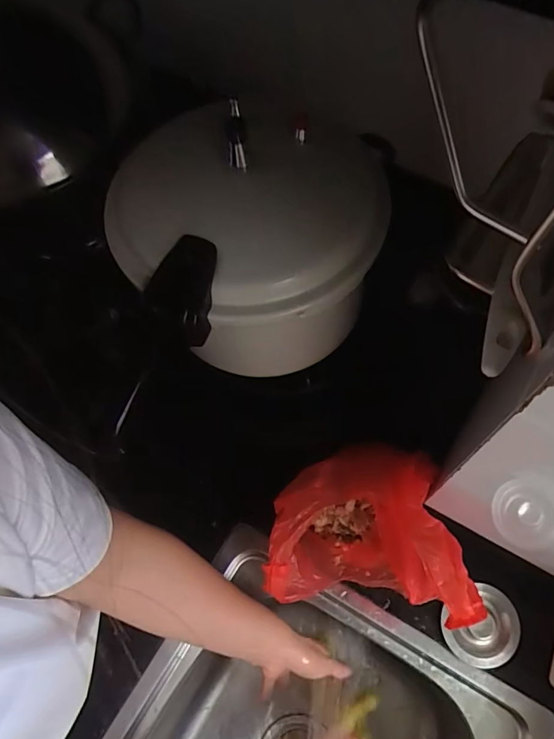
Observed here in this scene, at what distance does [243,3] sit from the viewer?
2.420ft

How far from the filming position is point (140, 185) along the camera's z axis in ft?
1.47

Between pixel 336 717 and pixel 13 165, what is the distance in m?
0.79

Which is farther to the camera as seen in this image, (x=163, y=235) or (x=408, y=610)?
(x=408, y=610)

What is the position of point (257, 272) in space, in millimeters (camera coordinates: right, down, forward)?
(-15, -81, 408)

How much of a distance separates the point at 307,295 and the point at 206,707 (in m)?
0.60

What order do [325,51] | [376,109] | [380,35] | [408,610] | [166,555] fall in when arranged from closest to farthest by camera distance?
1. [166,555]
2. [408,610]
3. [380,35]
4. [325,51]
5. [376,109]

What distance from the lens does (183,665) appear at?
51.3 cm

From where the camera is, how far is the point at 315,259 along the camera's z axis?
0.41 m

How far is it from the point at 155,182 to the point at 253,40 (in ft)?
1.77

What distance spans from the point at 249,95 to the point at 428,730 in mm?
1182

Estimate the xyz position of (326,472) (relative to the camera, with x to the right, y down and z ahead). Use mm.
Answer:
(55, 114, 485)

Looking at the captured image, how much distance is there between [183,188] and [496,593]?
53.0cm

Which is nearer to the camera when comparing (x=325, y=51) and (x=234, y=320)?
(x=234, y=320)

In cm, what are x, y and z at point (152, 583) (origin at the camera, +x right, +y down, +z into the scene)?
(-11.2, 19.5, 40.6)

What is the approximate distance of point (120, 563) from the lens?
39.5 centimetres

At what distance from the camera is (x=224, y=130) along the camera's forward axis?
413 millimetres

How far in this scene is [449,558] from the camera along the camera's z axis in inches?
12.90

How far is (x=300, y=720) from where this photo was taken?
59.7 centimetres

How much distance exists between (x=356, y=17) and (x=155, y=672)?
0.78m

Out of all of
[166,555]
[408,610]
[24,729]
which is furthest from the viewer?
[408,610]

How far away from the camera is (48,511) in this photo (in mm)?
279

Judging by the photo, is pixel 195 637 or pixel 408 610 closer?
pixel 195 637
